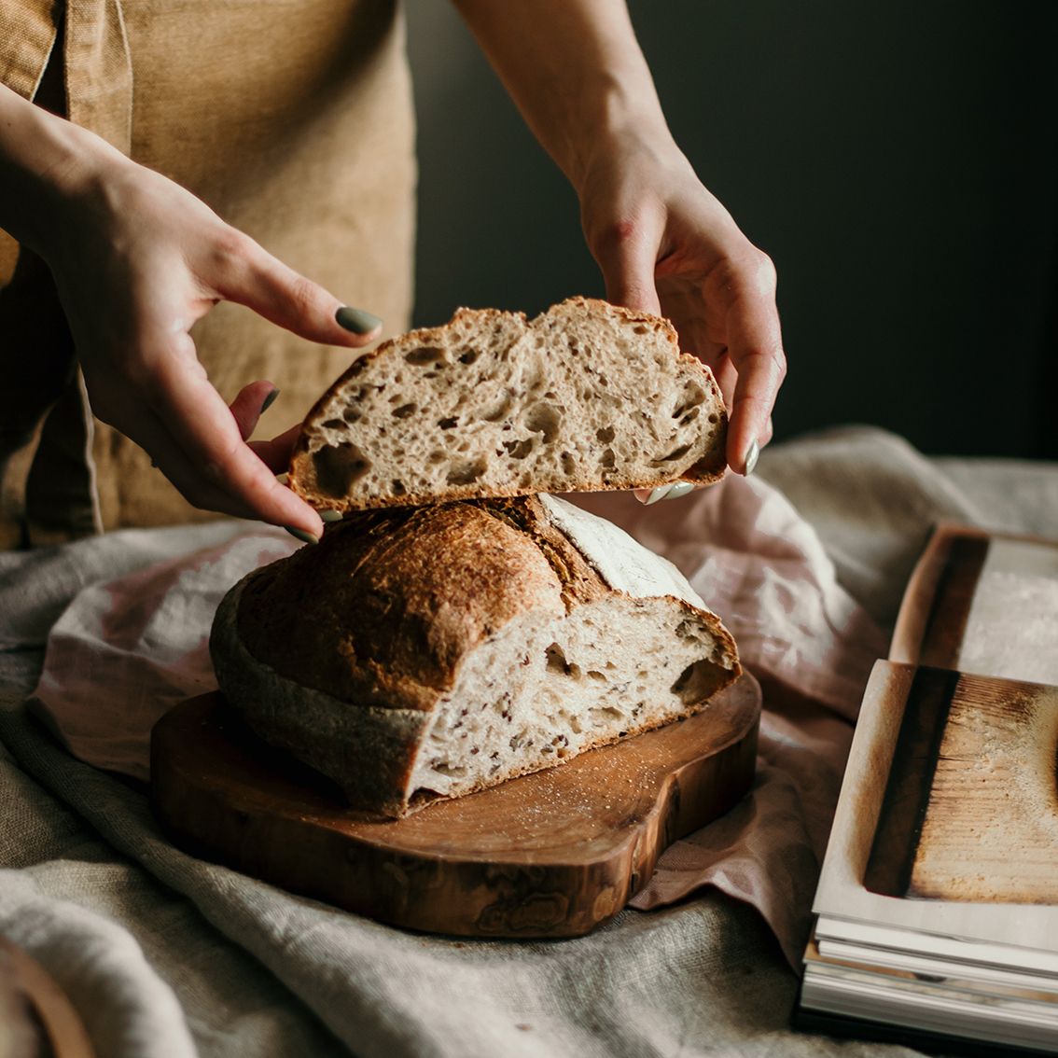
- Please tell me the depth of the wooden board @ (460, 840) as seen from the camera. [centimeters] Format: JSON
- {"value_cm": 77.4}
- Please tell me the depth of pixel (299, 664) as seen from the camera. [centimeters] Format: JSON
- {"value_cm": 80.1}
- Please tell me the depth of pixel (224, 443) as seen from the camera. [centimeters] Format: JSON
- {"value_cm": 73.8}
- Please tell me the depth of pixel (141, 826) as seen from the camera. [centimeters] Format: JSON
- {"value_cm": 81.5}
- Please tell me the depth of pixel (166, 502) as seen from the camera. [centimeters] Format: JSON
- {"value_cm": 115.4}
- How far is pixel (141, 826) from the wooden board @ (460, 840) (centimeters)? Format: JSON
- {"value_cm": 14.0}
